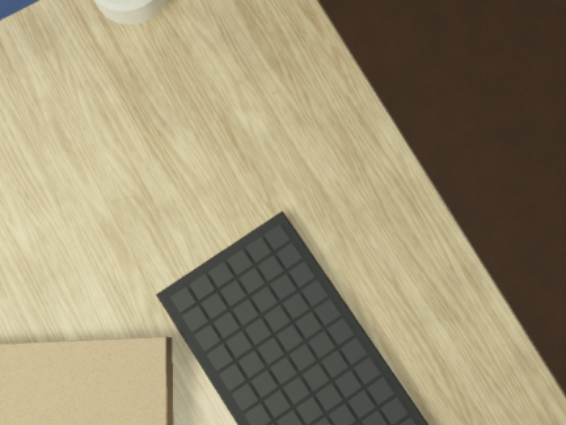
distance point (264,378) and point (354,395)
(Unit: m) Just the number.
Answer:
0.075
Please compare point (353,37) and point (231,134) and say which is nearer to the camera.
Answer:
point (231,134)
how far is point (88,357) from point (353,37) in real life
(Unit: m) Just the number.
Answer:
1.021
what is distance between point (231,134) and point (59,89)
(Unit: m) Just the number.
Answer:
0.165
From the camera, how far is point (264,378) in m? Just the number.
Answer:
0.610
